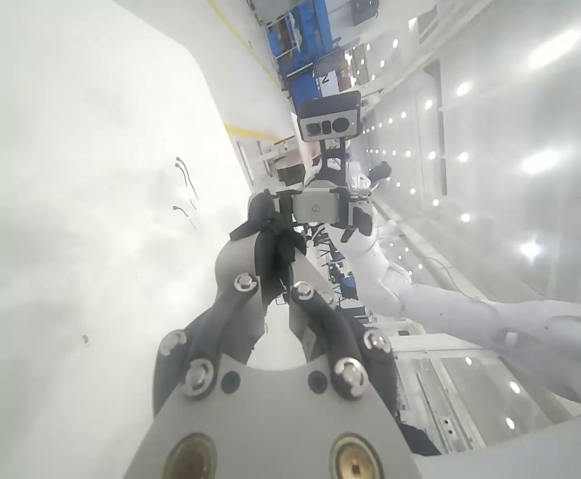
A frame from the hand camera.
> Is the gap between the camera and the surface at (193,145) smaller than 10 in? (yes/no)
No.
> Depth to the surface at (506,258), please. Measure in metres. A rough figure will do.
Maybe 3.79 m.
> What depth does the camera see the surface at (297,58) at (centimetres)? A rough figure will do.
I'd say 484 cm.
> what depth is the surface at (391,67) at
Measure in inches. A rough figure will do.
Estimated at 214 in.
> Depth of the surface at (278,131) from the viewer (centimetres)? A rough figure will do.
About 399 cm.
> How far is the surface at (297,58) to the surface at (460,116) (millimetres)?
Straight line: 3838 mm.
